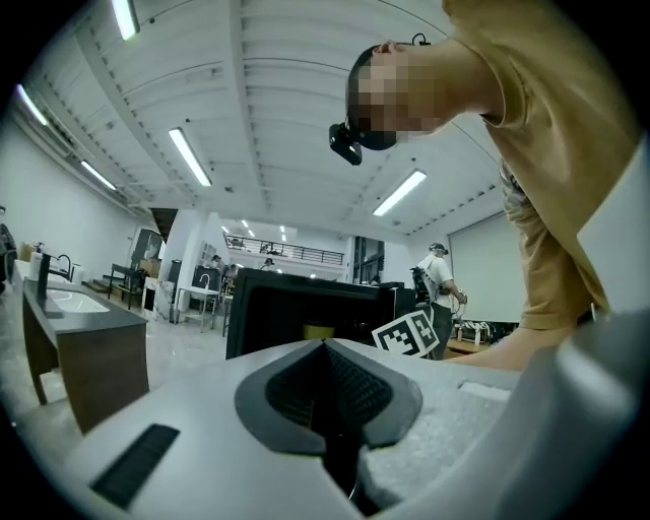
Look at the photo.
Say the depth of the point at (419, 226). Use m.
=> 3.56 m
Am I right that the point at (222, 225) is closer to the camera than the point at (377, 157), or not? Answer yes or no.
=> no
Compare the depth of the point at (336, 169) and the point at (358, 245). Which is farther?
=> the point at (358, 245)
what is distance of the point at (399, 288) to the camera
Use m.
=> 0.35 m
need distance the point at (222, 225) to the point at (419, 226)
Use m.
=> 5.50 m
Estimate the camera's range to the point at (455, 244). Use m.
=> 2.80 m
